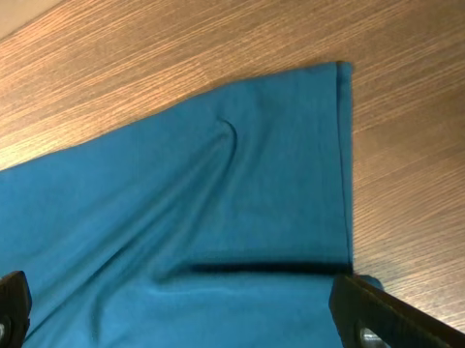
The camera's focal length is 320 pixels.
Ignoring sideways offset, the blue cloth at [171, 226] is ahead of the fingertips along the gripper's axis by 21 centimetres.
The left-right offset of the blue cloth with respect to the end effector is 2 centimetres left.
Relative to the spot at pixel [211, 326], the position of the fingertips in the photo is higher.
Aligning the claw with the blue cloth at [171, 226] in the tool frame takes 2 centimetres left and 12 centimetres down.
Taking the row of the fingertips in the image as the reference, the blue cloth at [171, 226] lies above it.
